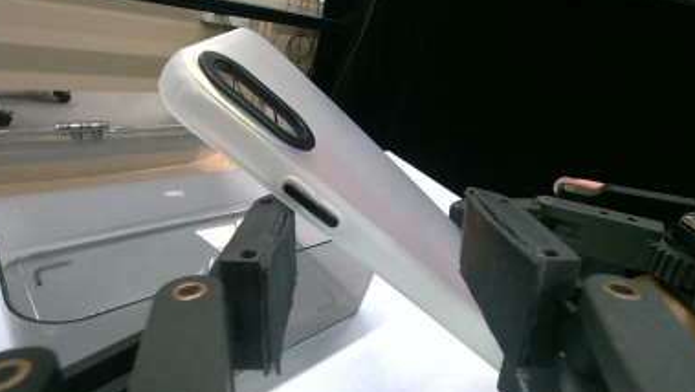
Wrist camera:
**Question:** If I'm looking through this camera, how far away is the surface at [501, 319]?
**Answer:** approximately 3.3 in

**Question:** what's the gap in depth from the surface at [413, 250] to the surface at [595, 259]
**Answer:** approximately 1.5 in

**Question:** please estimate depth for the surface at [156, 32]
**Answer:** approximately 50.4 in

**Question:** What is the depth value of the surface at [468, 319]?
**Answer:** approximately 5.5 in

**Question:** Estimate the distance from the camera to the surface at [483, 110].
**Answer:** approximately 52.8 in

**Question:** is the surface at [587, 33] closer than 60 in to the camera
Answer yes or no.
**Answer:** yes

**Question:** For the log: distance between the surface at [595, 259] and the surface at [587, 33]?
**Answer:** approximately 45.5 in

